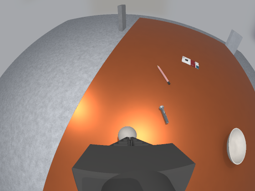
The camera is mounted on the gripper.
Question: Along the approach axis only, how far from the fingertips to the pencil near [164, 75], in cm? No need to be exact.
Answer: 17

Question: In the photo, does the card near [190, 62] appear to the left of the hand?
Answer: no

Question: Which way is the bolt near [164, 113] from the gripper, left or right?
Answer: right

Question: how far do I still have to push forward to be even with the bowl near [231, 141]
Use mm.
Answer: 31

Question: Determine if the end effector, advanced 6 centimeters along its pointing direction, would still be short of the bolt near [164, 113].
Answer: yes

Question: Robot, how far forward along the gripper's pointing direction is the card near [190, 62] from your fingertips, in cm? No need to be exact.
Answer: 23

